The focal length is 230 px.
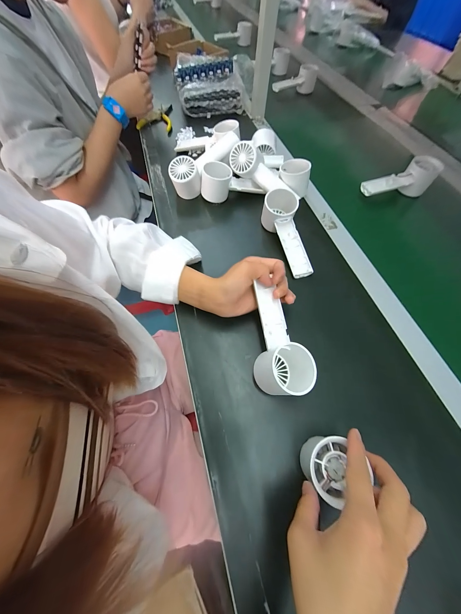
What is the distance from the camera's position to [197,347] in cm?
32.4

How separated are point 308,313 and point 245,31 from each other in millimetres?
1337

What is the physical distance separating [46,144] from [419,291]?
3.050 ft

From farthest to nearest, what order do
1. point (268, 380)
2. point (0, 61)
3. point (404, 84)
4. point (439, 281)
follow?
point (404, 84) → point (439, 281) → point (0, 61) → point (268, 380)

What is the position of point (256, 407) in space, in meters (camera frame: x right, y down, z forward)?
(0.035, 0.133, 0.300)

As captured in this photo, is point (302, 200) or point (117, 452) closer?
point (117, 452)

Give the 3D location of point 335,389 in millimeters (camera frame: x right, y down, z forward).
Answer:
(147, 116, 315)

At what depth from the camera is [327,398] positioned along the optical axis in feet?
1.022

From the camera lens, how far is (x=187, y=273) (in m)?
0.313

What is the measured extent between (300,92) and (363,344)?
878 millimetres

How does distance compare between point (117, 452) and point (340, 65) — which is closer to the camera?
point (117, 452)

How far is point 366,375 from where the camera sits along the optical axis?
0.315m

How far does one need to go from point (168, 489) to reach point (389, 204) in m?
0.727

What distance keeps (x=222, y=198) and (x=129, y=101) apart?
38.0 cm

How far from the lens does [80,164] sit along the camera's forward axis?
19.05 inches

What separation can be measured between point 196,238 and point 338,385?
0.360m

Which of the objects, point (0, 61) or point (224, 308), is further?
point (0, 61)

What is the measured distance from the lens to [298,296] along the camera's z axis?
36.6 centimetres

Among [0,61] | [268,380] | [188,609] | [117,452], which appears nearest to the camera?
[268,380]

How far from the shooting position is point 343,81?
0.785m

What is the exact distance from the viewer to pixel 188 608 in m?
0.441

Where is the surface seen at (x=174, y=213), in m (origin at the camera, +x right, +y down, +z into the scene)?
(-0.112, -0.187, 0.448)

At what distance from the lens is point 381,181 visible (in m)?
0.459
